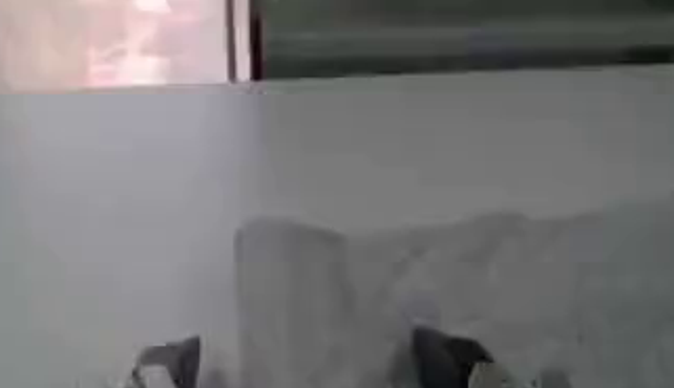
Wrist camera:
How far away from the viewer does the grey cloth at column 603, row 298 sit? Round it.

Maybe 28 centimetres.

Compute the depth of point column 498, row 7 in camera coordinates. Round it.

Point column 498, row 7 sits about 138 centimetres away.

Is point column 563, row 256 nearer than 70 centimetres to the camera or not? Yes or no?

yes

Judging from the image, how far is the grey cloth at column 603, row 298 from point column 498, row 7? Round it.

Estimated: 119 centimetres.

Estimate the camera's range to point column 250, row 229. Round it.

33 centimetres, roughly.

